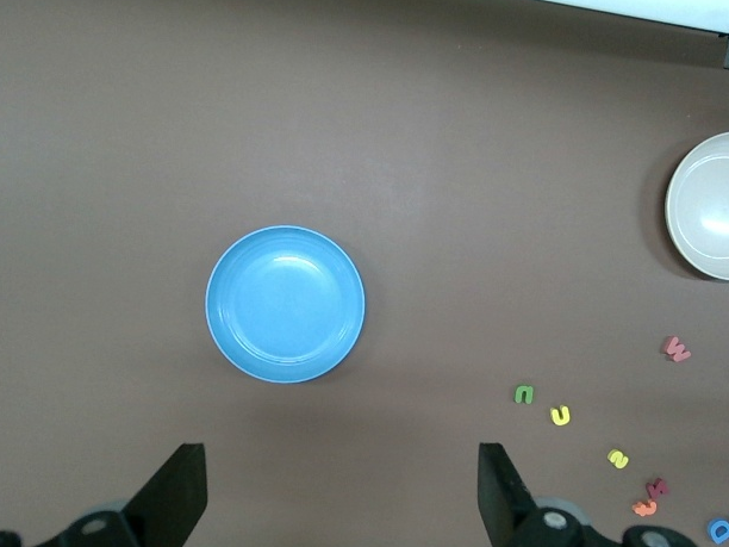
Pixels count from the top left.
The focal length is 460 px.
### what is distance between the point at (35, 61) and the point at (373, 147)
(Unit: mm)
Approximately 433mm.

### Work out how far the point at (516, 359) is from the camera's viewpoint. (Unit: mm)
Approximately 617mm.

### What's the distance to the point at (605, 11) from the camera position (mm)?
Approximately 594mm.

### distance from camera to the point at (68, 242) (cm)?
Approximately 59.0cm.

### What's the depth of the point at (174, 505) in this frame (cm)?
Approximately 12.6cm.

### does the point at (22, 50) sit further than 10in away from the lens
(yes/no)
Yes.

